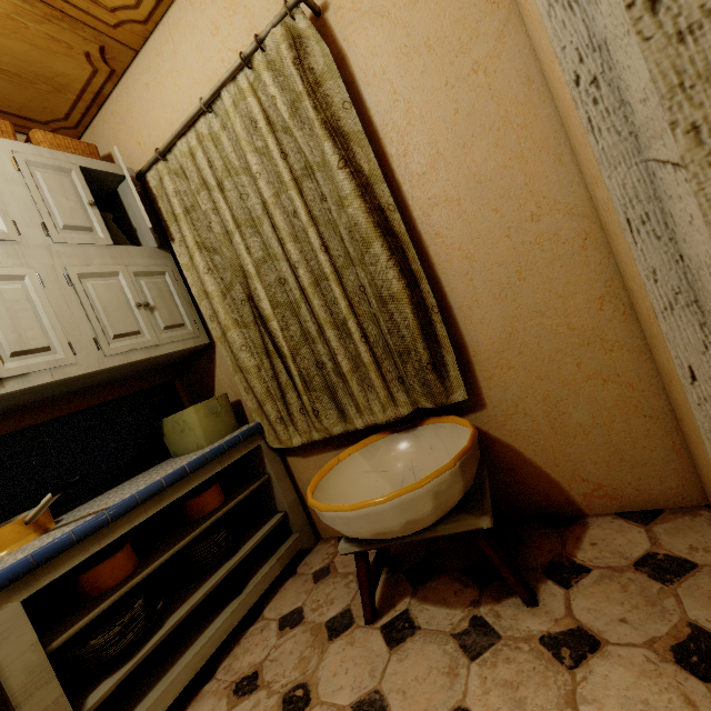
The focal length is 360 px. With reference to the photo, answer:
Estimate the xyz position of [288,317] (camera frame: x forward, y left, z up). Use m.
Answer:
(1.76, 0.33, 0.19)

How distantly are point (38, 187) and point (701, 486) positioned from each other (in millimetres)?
2996

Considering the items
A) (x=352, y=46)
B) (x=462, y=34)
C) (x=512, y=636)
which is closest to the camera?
(x=512, y=636)

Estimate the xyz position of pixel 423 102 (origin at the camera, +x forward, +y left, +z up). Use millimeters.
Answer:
(1376, -264, 978)

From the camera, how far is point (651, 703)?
815 mm

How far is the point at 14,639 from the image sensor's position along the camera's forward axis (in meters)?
1.05

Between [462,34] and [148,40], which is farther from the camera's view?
[148,40]

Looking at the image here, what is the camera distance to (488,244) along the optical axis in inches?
54.7

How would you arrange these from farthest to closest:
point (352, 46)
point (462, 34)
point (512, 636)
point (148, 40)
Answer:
point (148, 40)
point (352, 46)
point (462, 34)
point (512, 636)

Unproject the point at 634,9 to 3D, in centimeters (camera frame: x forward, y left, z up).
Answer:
(49, -38, 48)

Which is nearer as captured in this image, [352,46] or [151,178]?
[352,46]

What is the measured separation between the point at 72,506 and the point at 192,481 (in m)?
0.65

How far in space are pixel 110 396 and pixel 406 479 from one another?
5.67 ft

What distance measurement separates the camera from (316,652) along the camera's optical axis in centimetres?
135

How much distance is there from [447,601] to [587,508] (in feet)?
2.24

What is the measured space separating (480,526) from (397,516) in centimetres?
30

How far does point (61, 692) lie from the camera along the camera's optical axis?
1.09 m

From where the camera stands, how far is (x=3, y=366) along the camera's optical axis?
4.35 ft

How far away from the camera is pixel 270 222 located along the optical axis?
169cm

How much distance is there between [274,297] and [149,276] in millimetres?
791

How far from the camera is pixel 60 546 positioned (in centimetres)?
117

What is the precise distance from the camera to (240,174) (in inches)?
69.2

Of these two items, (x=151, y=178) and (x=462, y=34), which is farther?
(x=151, y=178)
